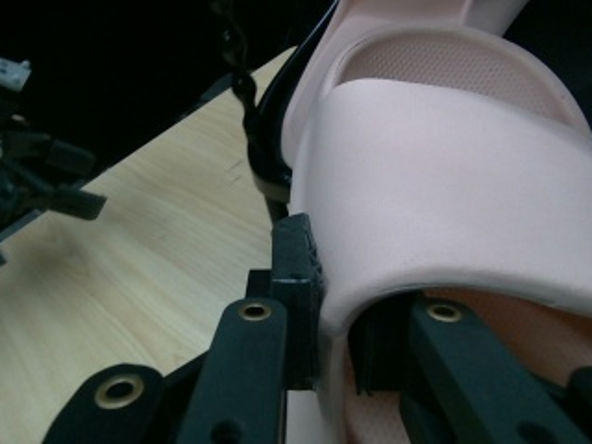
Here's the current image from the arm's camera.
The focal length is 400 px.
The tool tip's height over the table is 6.9 inches.
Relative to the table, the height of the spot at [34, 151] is 3.8 inches.
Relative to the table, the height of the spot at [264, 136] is 4.3 inches.
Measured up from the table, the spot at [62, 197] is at 3.4 inches.
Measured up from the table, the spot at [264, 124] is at 4.5 inches.
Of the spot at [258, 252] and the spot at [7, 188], the spot at [258, 252] is lower.
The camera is 10.2 inches above the table.
